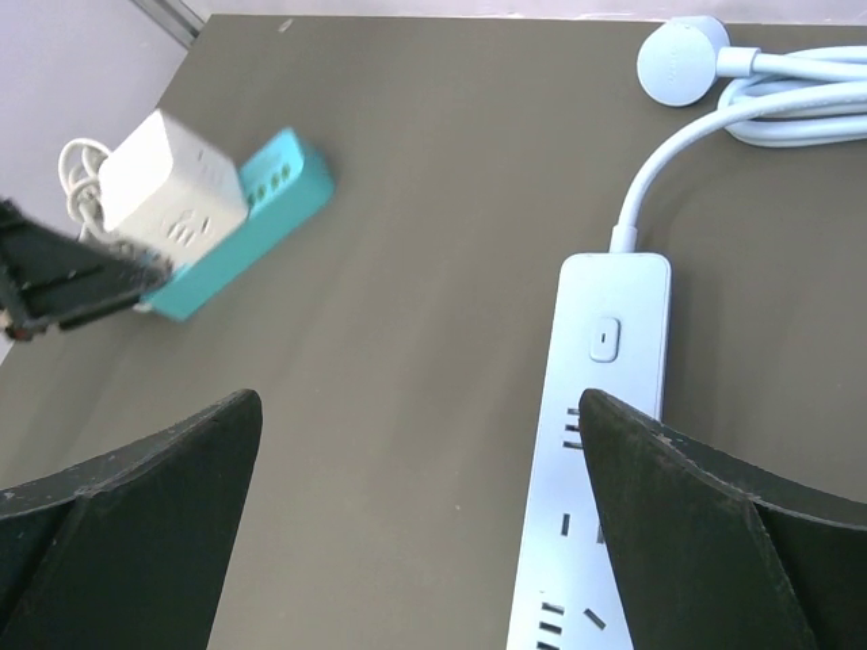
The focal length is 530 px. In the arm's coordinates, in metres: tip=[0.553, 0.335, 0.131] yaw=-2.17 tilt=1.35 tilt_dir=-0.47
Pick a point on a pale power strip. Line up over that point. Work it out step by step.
Pale power strip: at (610, 332)
Spot straight below the gripper: (533, 465)
Gap right in the image ≈ 0.044 m
Gap up in the image ≈ 0.042 m
Image right, in the arm's axes = (cos(yaw), sin(yaw)) = (cos(-2.17), sin(-2.17)) = (-0.564, -0.826)
Image up, in the arm's axes = (-sin(yaw), cos(yaw)) = (0.826, -0.564)
Move = gap right × image right + gap up × image up = 0.044 × (-0.564, -0.826) + 0.042 × (0.826, -0.564) = (0.010, -0.060) m
Goal = tip + move = (0.553, 0.335) + (0.010, -0.060) = (0.563, 0.275) m
Length of the move = √(0.010² + (-0.060)²) = 0.061 m
Lined up before the move (within 0.02 m)? 0.061 ≥ 0.02, so no
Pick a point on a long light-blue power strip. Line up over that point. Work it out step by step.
Long light-blue power strip: at (287, 183)
Spot straight below the gripper: (533, 465)
Gap right in the image ≈ -0.134 m
Gap up in the image ≈ 0.181 m
Image right, in the arm's axes = (cos(yaw), sin(yaw)) = (cos(-2.17), sin(-2.17)) = (-0.564, -0.826)
Image up, in the arm's axes = (-sin(yaw), cos(yaw)) = (0.826, -0.564)
Move = gap right × image right + gap up × image up = -0.134 × (-0.564, -0.826) + 0.181 × (0.826, -0.564) = (0.225, 0.009) m
Goal = tip + move = (0.553, 0.335) + (0.225, 0.009) = (0.778, 0.344) m
Length of the move = √(0.225² + 0.009²) = 0.225 m
Lined up before the move (within 0.02 m)? 0.225 ≥ 0.02, so no
